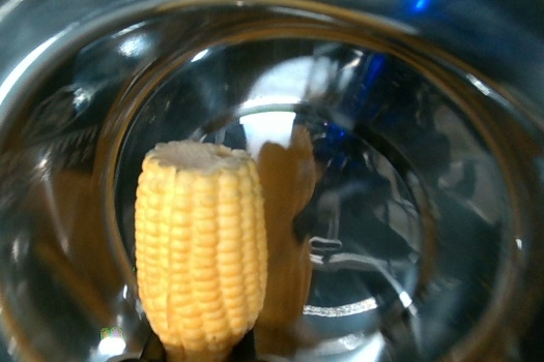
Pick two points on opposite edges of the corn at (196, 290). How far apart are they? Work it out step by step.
Physical span: about 4.3 cm
Edges: (138, 290), (265, 290)
Apparent span = 265 - 138 = 127 px
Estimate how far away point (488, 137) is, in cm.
24.7
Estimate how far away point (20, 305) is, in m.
0.218
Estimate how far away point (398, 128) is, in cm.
26.9
